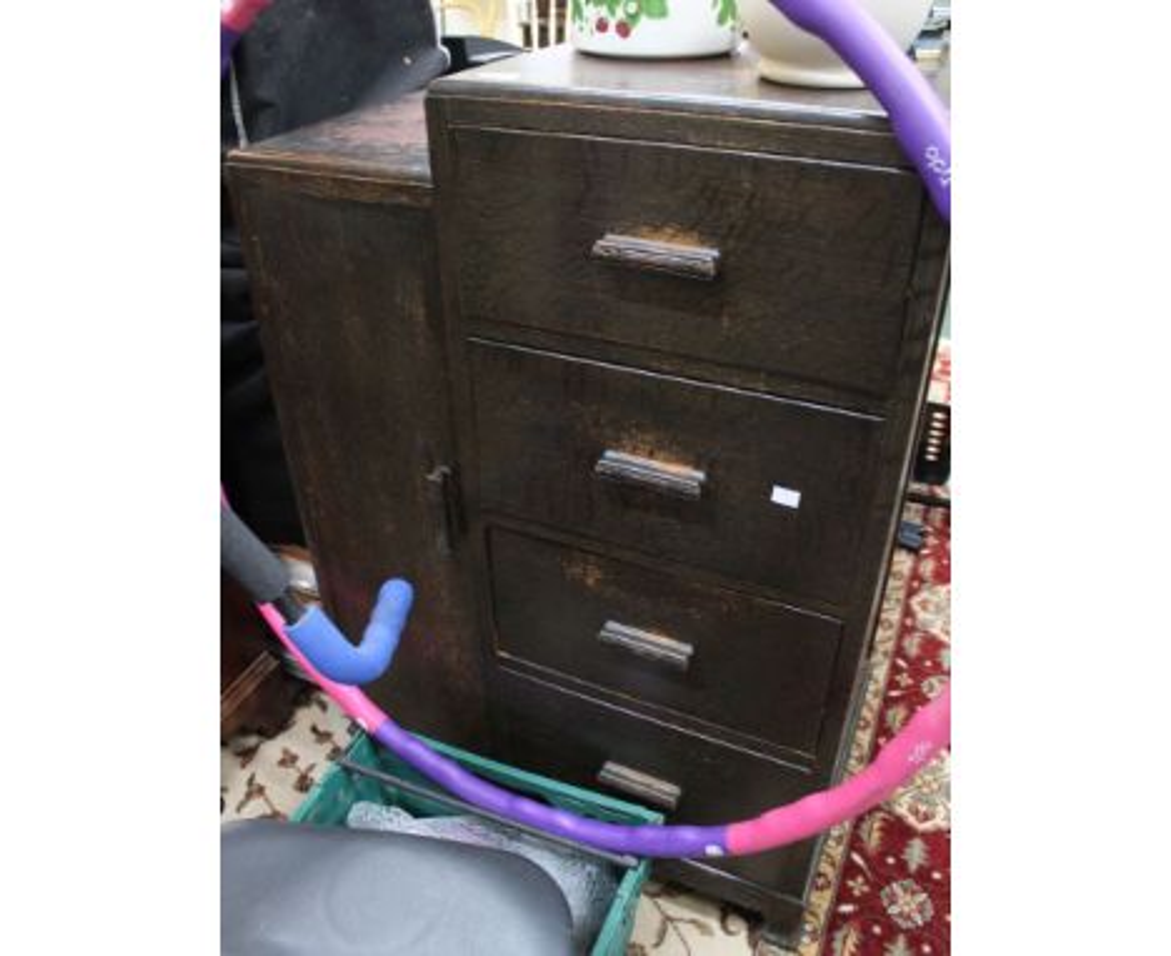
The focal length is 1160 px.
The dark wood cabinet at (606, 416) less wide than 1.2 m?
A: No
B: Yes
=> B: Yes
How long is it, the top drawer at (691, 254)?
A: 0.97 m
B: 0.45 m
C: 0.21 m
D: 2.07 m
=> B: 0.45 m
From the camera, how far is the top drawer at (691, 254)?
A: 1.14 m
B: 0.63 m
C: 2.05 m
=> A: 1.14 m
